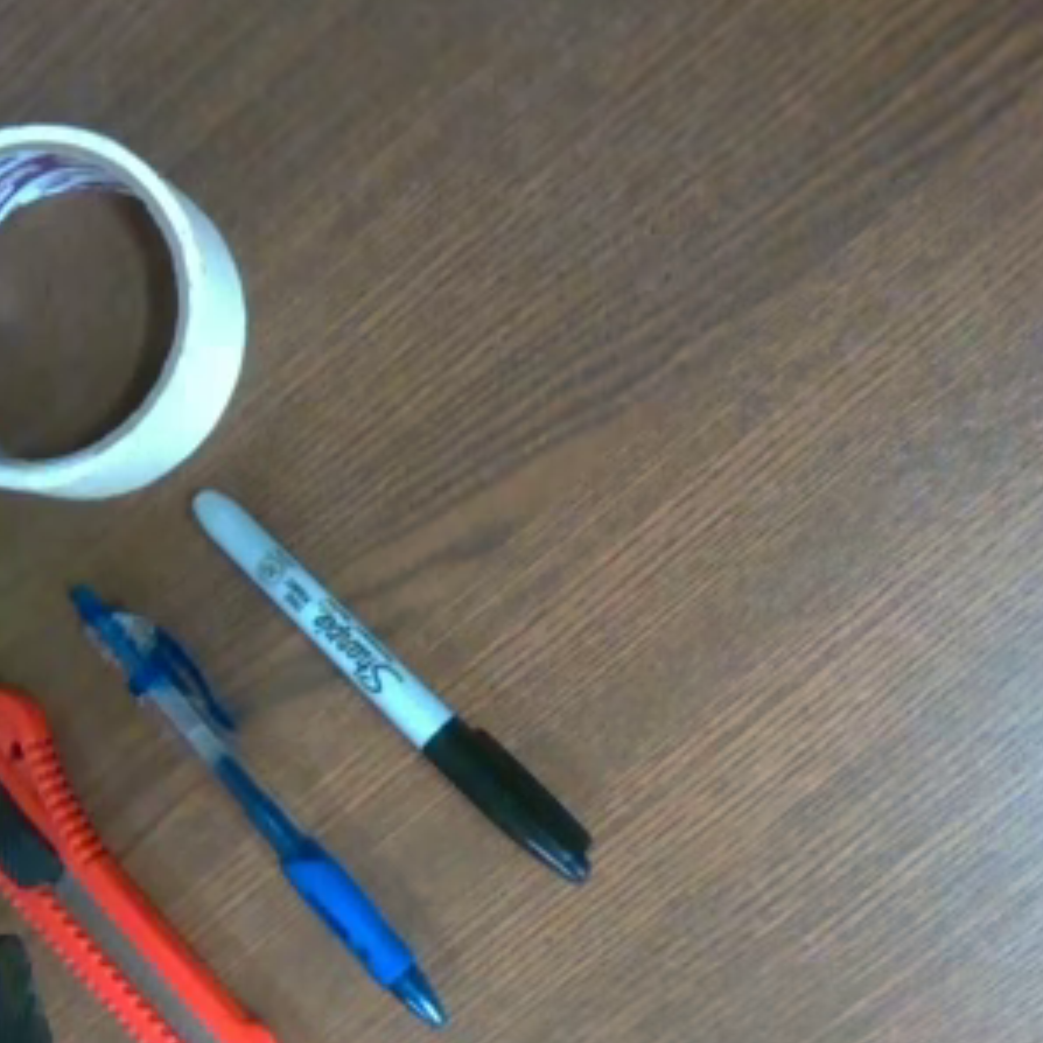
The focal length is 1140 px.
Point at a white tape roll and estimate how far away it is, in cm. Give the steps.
Location: (19, 166)
Edge pixels: (52, 127), (52, 495)
Size in the image = 495 − 127 = 368 px
Physical size ≈ 9.1 cm
Depth = focal length × physical size ÷ size in the image = 1140 × 9.1 ÷ 368 = 28.2 cm
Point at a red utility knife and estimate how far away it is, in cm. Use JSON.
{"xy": [1, 799], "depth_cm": 28.9}
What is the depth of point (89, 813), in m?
0.299
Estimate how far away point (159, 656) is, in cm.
29.2
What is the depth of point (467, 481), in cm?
29.1
